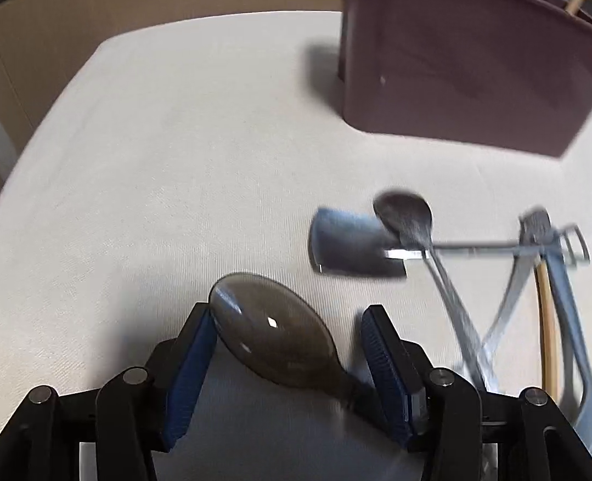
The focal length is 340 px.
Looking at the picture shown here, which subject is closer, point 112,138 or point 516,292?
point 516,292

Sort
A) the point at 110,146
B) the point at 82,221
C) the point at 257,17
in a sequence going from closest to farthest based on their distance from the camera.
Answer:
the point at 82,221 < the point at 110,146 < the point at 257,17

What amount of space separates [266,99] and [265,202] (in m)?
0.087

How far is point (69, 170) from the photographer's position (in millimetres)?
169

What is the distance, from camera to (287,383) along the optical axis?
110 millimetres

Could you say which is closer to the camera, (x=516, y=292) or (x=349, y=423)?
(x=349, y=423)

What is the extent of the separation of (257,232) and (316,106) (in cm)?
10.1

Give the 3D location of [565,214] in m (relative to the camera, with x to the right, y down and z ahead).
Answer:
(0.168, -0.014, 0.160)

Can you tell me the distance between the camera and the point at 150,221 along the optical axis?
5.91 inches

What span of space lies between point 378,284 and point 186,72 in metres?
0.208

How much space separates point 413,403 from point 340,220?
93mm

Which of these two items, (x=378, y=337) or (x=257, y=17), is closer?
(x=378, y=337)

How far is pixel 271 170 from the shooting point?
0.555 feet

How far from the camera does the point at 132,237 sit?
0.145 m

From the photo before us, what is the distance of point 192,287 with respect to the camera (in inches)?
5.22

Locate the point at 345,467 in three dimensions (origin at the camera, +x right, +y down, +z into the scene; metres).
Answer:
(0.017, 0.078, 0.096)

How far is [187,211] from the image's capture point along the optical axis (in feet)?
0.505

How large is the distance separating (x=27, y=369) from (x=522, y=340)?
0.218 meters

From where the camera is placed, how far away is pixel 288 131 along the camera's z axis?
0.611 feet

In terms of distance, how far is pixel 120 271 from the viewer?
0.442ft

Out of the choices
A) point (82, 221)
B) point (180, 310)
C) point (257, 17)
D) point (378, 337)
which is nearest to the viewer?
point (378, 337)

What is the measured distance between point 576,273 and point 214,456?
194 mm

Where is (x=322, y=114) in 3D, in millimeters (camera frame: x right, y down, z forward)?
(16, -77, 196)
